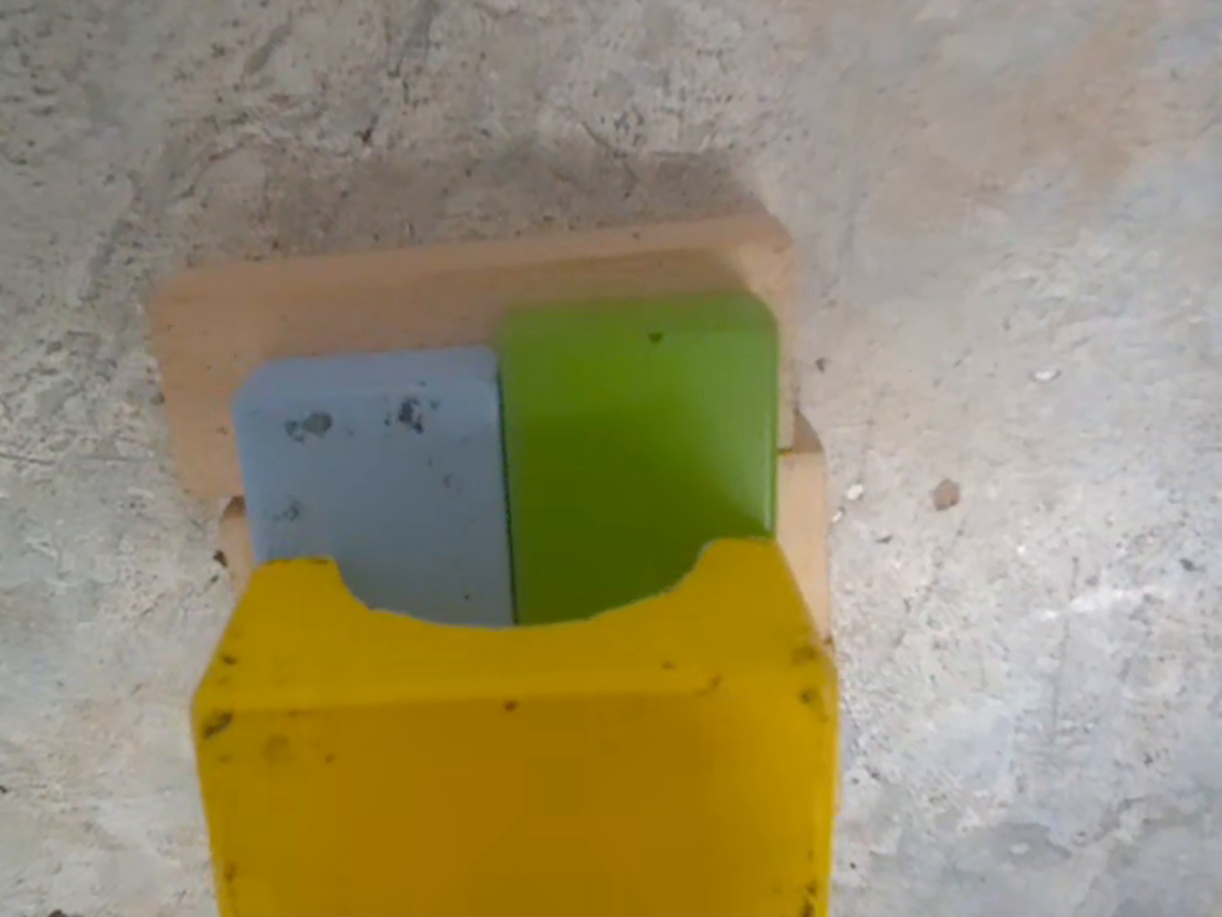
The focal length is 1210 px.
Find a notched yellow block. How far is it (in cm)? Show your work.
Position in the image: (555, 784)
Opposite edges: (198, 760), (837, 740)
Apparent span = √((837 - 198)² + (760 - 740)²) = 639 px
Actual span ≈ 5.7 cm
Distance = focal length · actual span / apparent span = 1210 · 5.7 / 639 = 10.8 cm
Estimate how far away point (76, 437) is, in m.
0.162
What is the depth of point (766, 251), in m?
0.138
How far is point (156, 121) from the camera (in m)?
0.148
